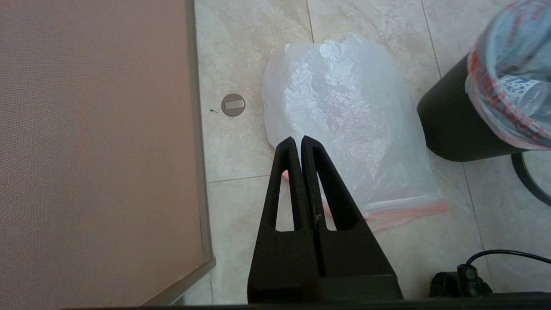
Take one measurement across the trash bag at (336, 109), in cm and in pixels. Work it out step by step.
Physical span ≈ 41.8 cm
Endpoints: (315, 44), (376, 229)
Span in pixels = √((376 − 315)² + (229 − 44)²) = 195 px
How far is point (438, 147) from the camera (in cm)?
63.4
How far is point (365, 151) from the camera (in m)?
0.542
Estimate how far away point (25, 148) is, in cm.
22.8
